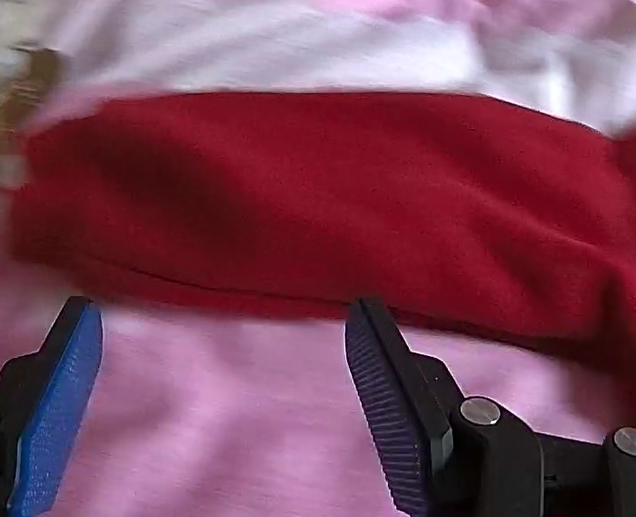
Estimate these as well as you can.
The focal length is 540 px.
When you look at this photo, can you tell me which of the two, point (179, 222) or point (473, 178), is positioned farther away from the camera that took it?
Point (473, 178).
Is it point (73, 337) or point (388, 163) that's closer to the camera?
Point (73, 337).
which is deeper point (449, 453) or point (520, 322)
Point (520, 322).
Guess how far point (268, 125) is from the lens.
Approximately 23.4 cm.
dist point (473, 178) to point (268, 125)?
Approximately 9.5 cm.
